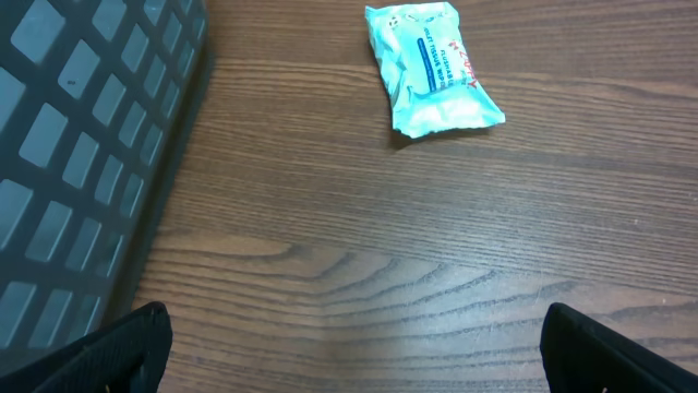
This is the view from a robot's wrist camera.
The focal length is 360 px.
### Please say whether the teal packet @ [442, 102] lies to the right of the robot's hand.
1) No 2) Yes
2

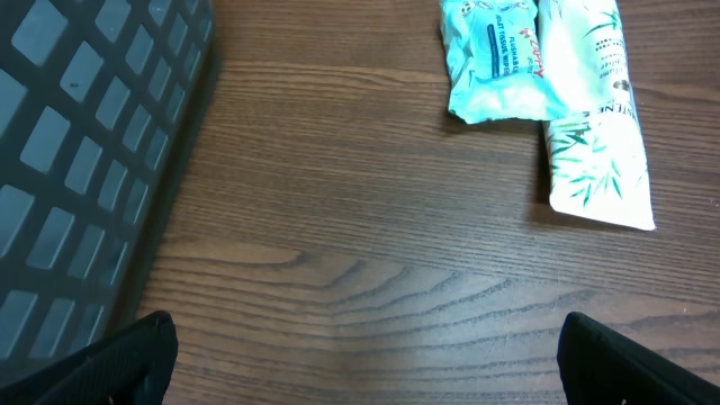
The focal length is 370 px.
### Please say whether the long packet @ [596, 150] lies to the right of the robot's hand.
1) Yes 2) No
1

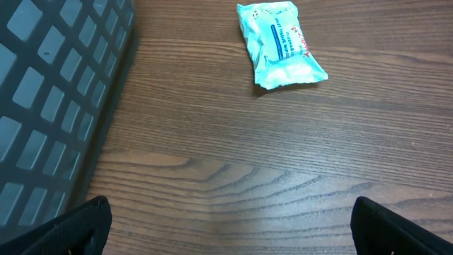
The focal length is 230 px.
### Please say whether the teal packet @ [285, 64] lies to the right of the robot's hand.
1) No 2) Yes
2

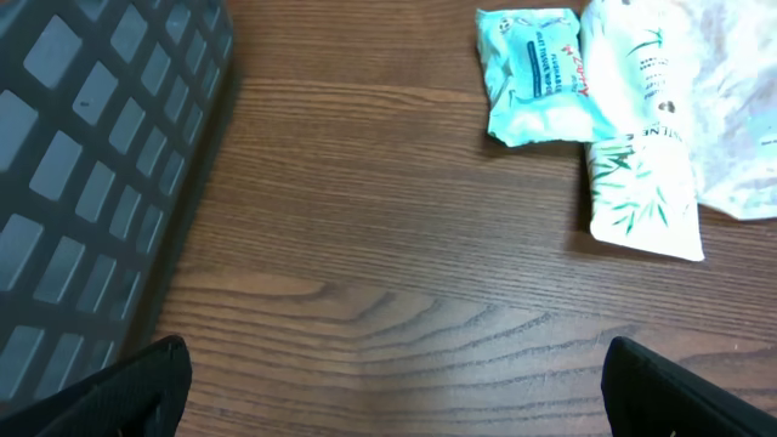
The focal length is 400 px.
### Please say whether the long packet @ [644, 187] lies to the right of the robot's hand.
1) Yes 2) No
1

